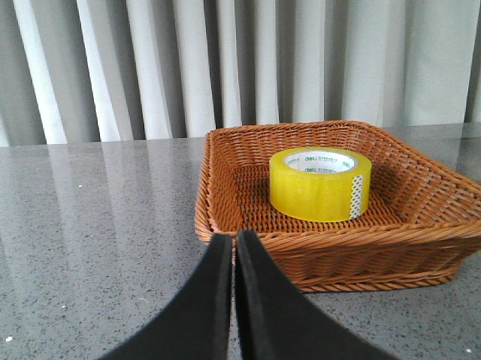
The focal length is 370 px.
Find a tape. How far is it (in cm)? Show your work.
Location: (319, 184)
Opposite edges: (269, 181), (369, 186)
Apparent span = sqrt((369 - 269)^2 + (186 - 181)^2) = 100 px
Physical span: about 10.8 cm
Distance from the camera = focal length * physical span / apparent span = 370 * 10.8 / 100 = 40.0 cm
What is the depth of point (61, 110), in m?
0.757
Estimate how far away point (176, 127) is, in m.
0.803
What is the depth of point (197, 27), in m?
0.720
